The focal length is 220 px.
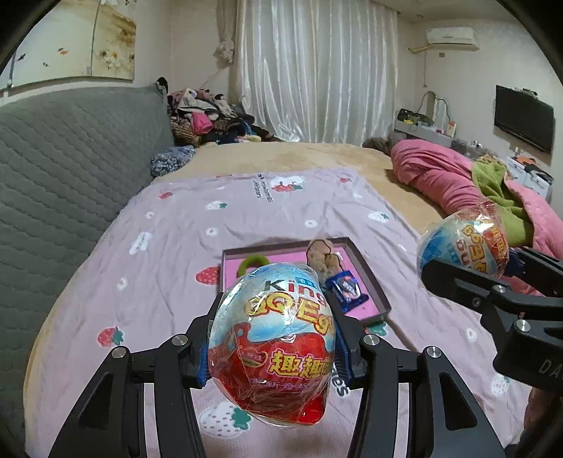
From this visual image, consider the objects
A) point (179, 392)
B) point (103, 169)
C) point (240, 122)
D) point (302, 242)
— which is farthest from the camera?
point (240, 122)

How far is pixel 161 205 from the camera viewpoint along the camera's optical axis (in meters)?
0.68

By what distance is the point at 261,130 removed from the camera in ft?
6.64

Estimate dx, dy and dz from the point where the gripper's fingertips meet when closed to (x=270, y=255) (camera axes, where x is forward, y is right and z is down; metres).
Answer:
(0.377, -0.018, -0.002)

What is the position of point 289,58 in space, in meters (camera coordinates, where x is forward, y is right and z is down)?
(1.821, 0.125, -2.073)

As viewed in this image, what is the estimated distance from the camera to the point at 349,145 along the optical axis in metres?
1.55

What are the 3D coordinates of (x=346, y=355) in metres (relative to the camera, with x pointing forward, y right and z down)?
(0.072, 0.026, 0.044)

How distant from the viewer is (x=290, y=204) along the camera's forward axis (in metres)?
0.70

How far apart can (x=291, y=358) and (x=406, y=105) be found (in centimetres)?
365.9

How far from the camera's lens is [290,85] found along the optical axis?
6.607 feet

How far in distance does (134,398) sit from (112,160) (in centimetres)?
100.9

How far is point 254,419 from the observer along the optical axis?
22.7 centimetres

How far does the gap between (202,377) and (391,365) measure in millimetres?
67

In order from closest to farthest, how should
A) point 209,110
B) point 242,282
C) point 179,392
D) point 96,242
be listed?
point 179,392 → point 242,282 → point 96,242 → point 209,110

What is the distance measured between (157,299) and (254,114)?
2.37 meters

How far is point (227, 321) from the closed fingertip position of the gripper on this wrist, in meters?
0.06

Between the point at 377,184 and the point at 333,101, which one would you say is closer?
the point at 377,184

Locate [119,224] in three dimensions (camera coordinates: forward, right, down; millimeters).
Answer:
(582, -529, -56)

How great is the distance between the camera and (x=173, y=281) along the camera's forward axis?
0.43m

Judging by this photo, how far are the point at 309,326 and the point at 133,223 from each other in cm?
70.9

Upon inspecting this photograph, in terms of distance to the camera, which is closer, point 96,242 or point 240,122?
point 96,242

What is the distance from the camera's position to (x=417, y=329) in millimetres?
330

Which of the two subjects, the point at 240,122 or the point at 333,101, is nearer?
the point at 240,122

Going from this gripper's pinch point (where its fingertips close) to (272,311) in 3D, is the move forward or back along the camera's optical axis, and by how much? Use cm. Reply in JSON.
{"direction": "back", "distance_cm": 5.9}

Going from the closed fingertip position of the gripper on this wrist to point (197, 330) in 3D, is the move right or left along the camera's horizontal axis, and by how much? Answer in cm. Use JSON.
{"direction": "left", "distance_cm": 3.3}

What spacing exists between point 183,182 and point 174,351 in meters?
0.93

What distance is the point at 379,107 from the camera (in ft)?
7.81
